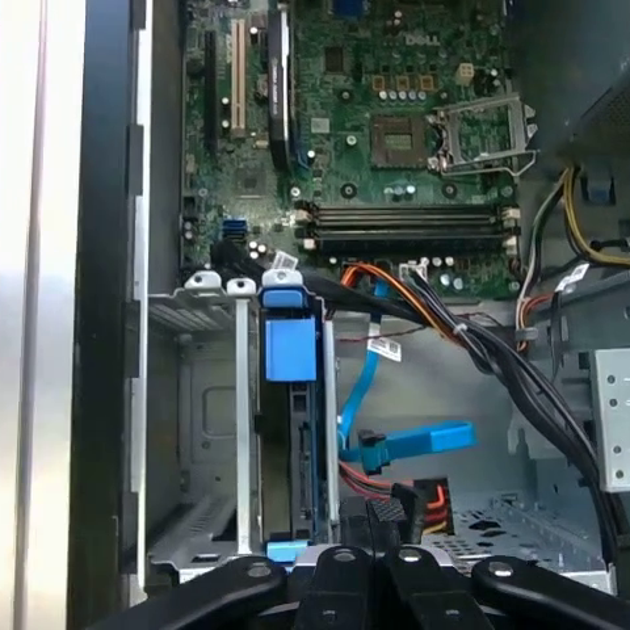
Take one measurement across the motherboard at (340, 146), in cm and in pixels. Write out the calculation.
Physical size ≈ 24.4 cm
Edges: (184, 143), (525, 150)
Size in pixels = sqrt((525 - 184)^2 + (150 - 143)^2) = 341 px
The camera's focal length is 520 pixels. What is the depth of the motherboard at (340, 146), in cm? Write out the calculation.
Distance from the camera = focal length * physical size / size in pixels = 520 * 24.4 / 341 = 37.2 cm
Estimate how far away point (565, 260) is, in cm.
39.1
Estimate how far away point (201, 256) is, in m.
0.366
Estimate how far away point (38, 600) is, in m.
0.351
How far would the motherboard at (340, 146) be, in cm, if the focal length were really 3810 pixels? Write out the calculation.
Distance from the camera = focal length * physical size / size in pixels = 3810 * 24.4 / 341 = 272.6 cm
